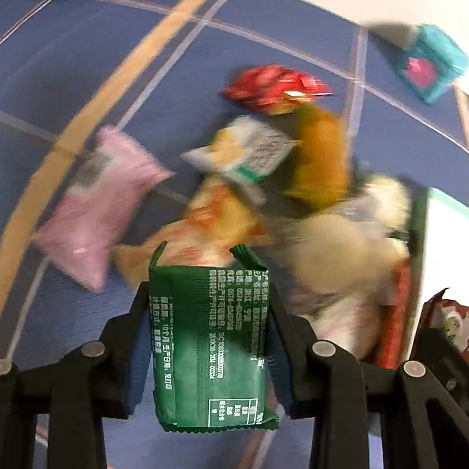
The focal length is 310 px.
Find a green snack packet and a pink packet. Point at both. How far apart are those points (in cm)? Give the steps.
Green snack packet: pixel (210, 314), depth ≈ 10.1 cm
Pink packet: pixel (97, 209), depth ≈ 20.7 cm
Gap across the image ≈ 8.4 cm
Depth gap = 20.7 - 10.1 = 10.6 cm
Straight-line distance = √(gap across the image² + depth gap²) = √(8.4² + 10.6²) = 13.5 cm
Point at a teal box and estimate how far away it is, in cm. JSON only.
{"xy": [433, 62], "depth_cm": 28.0}
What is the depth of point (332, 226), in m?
0.212
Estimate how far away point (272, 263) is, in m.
0.231
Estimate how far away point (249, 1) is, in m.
0.376
